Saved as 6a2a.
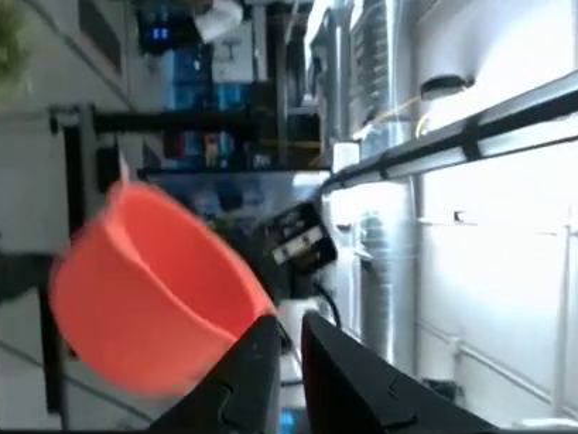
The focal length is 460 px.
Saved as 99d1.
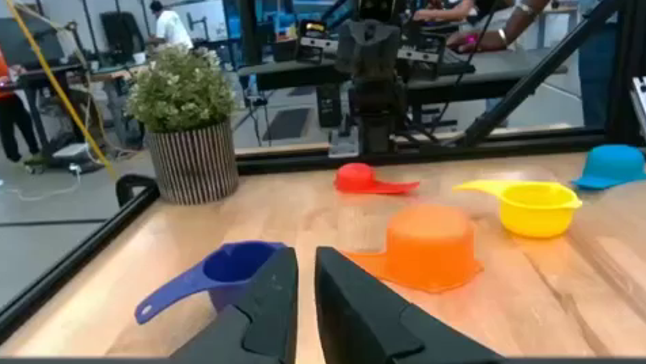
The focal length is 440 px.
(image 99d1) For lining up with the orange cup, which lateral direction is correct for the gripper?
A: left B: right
B: right
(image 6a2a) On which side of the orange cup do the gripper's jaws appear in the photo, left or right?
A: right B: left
A: right
